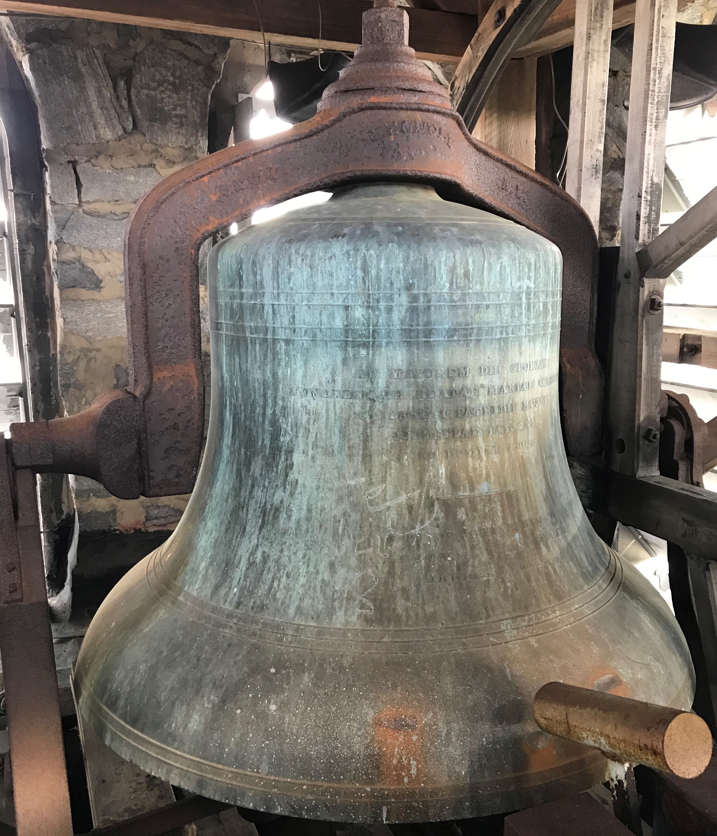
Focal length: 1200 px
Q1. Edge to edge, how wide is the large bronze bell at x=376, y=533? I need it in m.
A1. Best guess: 1.039 m.

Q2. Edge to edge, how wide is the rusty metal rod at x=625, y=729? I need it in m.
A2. Best guess: 0.086 m.

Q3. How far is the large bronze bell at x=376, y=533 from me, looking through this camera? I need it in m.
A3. It's roughly 1.945 m from the lens.

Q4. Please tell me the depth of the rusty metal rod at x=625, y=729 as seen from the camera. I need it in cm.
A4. Looks like 161.8 cm.

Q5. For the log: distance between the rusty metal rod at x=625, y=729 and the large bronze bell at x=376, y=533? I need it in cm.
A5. It comes to 52.1 cm.

